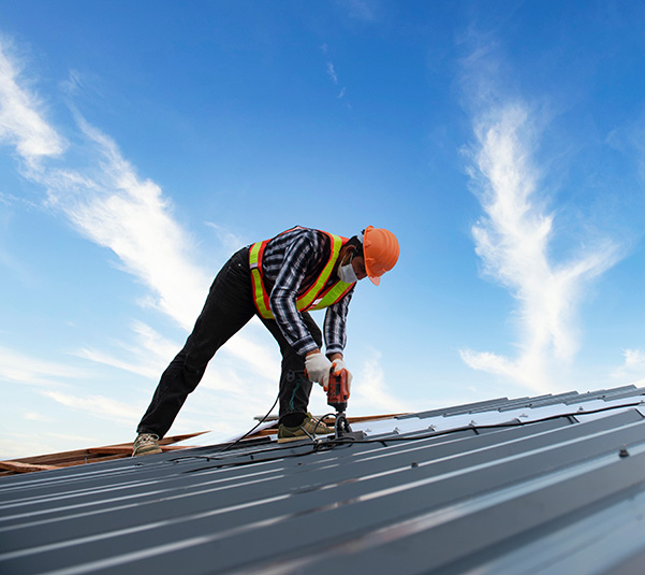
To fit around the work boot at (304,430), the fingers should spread 0.11 m.
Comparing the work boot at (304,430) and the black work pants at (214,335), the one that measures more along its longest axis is the black work pants.
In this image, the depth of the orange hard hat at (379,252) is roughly 2.87 m.
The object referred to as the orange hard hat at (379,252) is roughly 0.26 m long.
